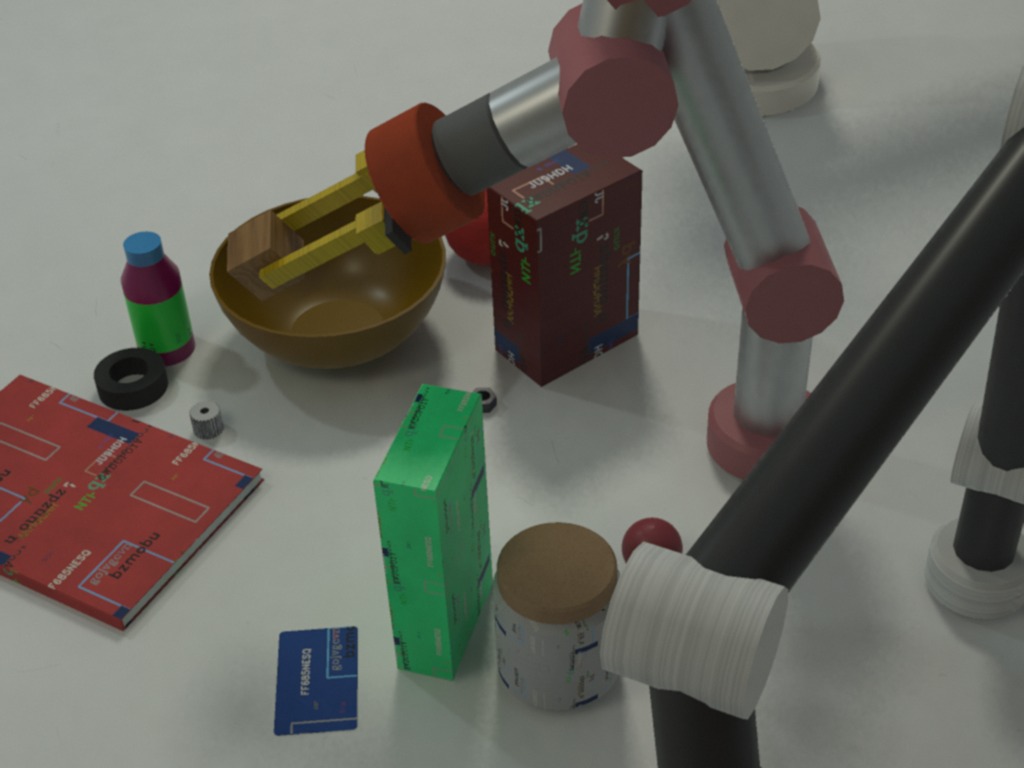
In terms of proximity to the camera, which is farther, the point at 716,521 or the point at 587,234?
the point at 587,234

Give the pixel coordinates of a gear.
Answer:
(206, 420)

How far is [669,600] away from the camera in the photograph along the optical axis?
581 millimetres

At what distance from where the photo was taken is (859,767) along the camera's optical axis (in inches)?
37.63

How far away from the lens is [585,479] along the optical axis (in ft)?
3.79

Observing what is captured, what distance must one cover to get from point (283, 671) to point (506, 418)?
0.942 feet

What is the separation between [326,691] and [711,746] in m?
0.47

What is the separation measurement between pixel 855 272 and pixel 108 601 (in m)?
0.69

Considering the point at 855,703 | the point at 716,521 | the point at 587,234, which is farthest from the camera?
the point at 587,234

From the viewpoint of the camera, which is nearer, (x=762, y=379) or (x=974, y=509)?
(x=974, y=509)

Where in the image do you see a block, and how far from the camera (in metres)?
[261, 252], 0.987 metres

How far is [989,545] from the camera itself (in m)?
1.01

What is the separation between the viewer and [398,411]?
3.999 feet

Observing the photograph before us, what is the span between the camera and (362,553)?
1.10 metres

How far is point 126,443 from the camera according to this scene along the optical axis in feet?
3.88

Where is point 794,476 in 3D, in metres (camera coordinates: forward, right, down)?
(0.610, 0.112, 0.037)

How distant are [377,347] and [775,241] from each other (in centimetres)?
34.5

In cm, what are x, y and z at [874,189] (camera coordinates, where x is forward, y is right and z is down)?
(142.9, 33.7, -18.1)

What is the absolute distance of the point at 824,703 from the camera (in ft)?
3.26
